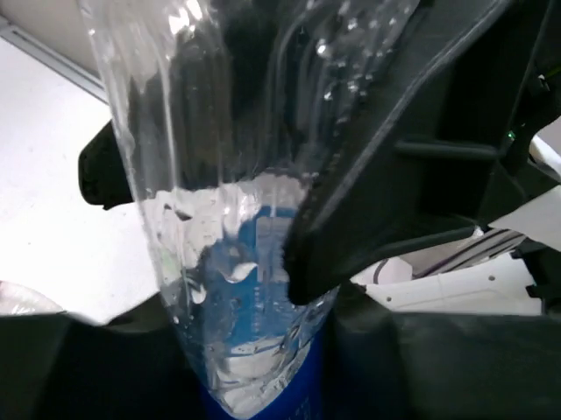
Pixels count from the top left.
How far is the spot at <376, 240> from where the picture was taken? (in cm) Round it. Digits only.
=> 7
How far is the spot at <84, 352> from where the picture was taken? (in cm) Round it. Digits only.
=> 4
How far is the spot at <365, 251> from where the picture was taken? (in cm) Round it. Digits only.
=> 7
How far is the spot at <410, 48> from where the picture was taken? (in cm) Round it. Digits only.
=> 7
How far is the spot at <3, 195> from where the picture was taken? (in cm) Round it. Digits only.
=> 44
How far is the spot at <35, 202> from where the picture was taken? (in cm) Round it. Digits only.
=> 45
